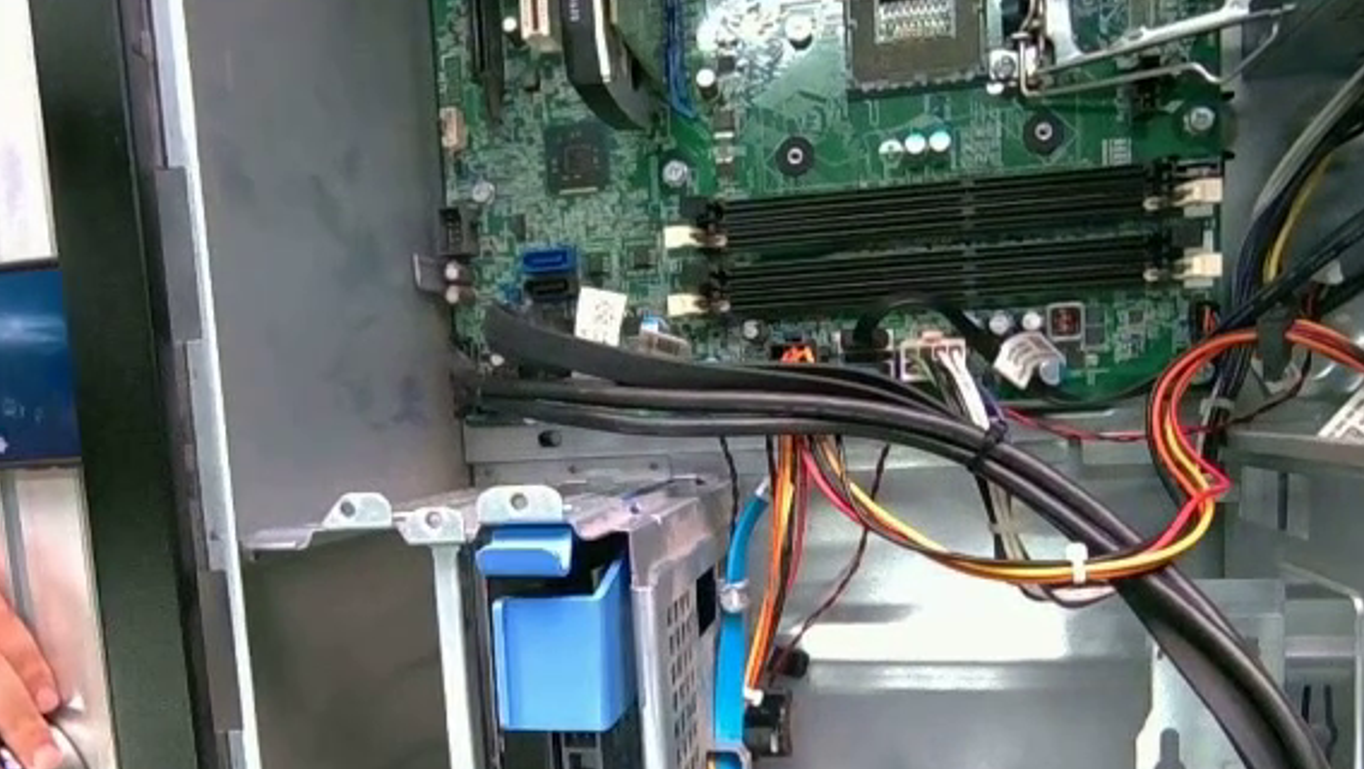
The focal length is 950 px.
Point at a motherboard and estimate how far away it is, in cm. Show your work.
Pixel: (736, 142)
Edge pixels: (445, 161), (1218, 161)
Apparent span = 1218 − 445 = 773 px
Physical span ≈ 24.0 cm
Distance from the camera = focal length × physical span / apparent span = 950 × 24.0 / 773 = 29.5 cm
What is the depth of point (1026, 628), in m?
0.319
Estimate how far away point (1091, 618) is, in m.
0.314
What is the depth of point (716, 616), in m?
0.262
